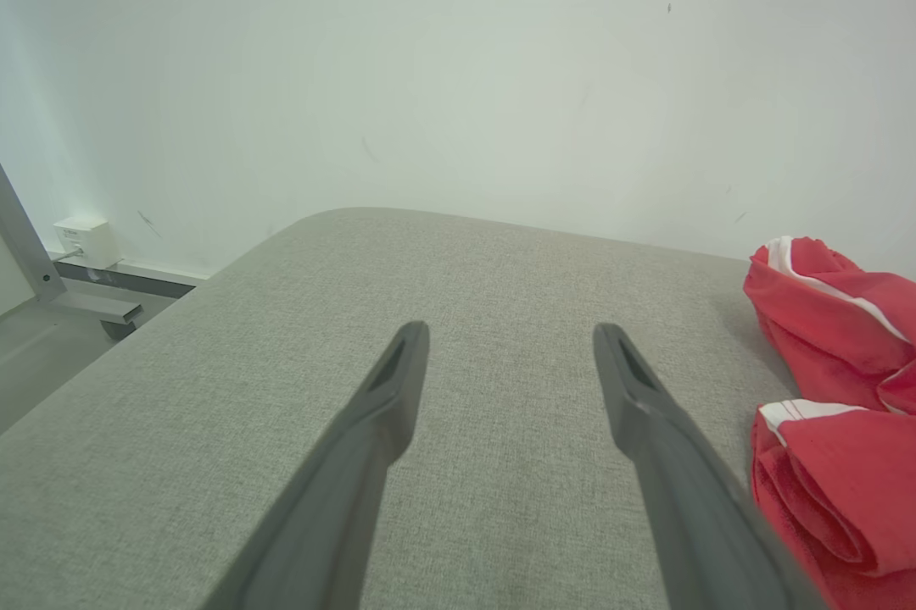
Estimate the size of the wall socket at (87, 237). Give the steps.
Physical span ≈ 11.4 cm
Endpoints: (77, 216), (103, 268)
Apparent span = sqrt((103 - 77)^2 + (268 - 216)^2) = 58 px
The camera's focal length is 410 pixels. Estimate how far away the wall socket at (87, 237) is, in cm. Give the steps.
Depth = focal length * physical span / apparent span = 410 * 11.4 / 58 = 80.6 cm
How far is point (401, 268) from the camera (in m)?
0.365
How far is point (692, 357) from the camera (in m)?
0.284
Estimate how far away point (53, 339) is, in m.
0.733
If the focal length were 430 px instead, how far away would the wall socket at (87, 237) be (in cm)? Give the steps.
Depth = focal length * physical span / apparent span = 430 * 11.4 / 58 = 84.5 cm
